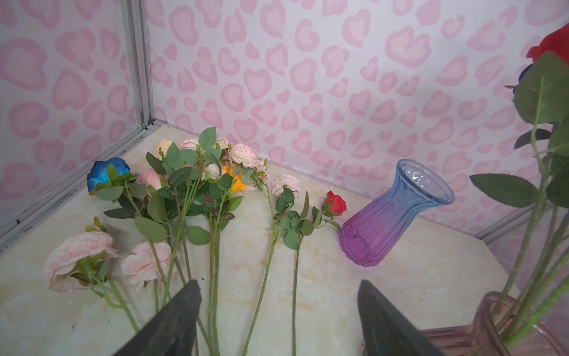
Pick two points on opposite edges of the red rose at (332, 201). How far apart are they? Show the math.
True size ≈ 5.9 cm
Edge pixels: (327, 196), (343, 211)
Apparent size = √((343 - 327)² + (211 - 196)²) = 22 px
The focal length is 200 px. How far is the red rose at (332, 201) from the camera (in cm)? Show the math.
Distance = focal length × true size / apparent size = 200 × 5.9 / 22 = 53.6 cm
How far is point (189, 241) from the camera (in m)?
0.367
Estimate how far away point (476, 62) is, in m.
0.438
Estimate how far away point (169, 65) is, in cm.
52.0
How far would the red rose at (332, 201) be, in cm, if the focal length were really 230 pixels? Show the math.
Distance = focal length × true size / apparent size = 230 × 5.9 / 22 = 61.7 cm
